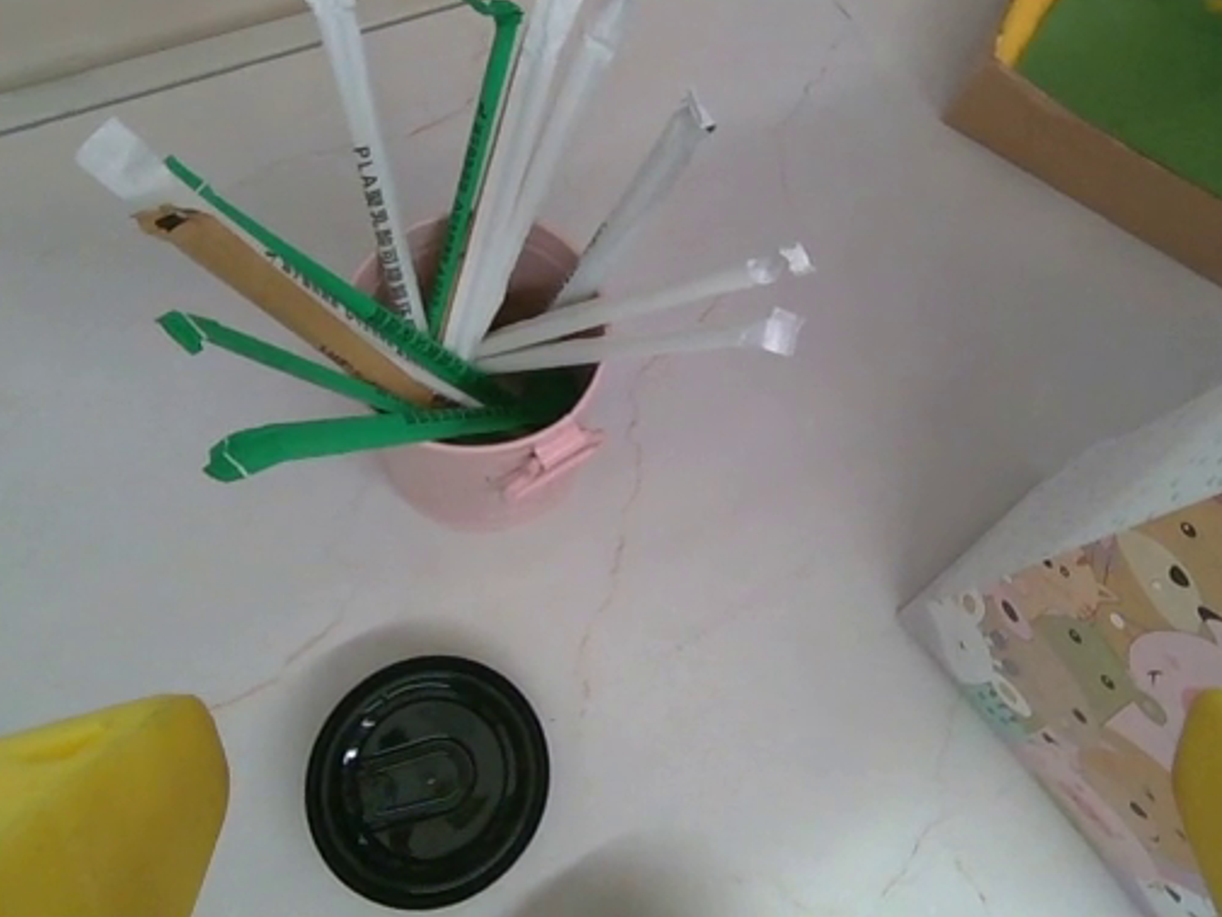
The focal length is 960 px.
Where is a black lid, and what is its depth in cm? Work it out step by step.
Position in the image: (429, 765)
Endpoints: (344, 700), (509, 864)
Apparent span = sqrt((509 - 344)^2 + (864 - 700)^2) = 233 px
Actual span ≈ 8.7 cm
Depth = focal length * actual span / apparent span = 960 * 8.7 / 233 = 35.8 cm
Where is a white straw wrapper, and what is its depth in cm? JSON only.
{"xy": [763, 269], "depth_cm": 28.8}
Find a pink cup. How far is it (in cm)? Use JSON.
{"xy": [482, 485], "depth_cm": 35.3}
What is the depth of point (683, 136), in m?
0.26
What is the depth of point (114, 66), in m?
0.47
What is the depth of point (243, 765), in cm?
36.9
